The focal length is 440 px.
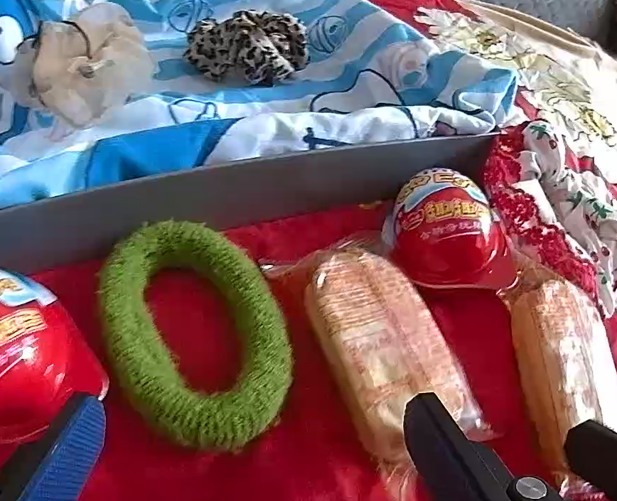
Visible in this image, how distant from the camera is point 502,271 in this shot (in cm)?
16.4

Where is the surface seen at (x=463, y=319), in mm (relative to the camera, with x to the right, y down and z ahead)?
(65, 28, 173)

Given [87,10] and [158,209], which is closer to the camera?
[158,209]

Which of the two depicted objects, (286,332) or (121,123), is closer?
(286,332)

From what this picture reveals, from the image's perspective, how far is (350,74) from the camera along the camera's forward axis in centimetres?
27.2

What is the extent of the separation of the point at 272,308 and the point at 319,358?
0.024 metres

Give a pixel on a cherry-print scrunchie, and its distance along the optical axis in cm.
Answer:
[571,212], 21.7 cm

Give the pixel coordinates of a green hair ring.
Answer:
[195,332]

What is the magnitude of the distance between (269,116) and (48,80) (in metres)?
0.112

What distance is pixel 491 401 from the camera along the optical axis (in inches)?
5.89

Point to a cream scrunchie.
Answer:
(88, 66)

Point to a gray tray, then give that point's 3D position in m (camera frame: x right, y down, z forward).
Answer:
(195,205), at (-0.044, -0.018, 0.169)

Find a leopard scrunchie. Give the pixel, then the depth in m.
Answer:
(248,45), 0.229 m

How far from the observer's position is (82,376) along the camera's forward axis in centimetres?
11.8

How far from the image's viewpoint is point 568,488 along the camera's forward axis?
0.120m

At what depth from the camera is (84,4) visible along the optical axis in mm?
242

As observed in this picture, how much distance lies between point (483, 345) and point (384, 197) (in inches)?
3.46

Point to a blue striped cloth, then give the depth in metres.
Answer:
(195,6), 0.280 metres

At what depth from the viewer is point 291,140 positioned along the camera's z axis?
0.170 meters

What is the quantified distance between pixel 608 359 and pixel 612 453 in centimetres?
6.2

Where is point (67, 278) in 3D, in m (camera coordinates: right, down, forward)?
(-0.097, 0.011, 0.158)

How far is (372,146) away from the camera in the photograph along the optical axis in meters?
0.184

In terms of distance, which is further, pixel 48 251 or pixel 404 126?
pixel 404 126
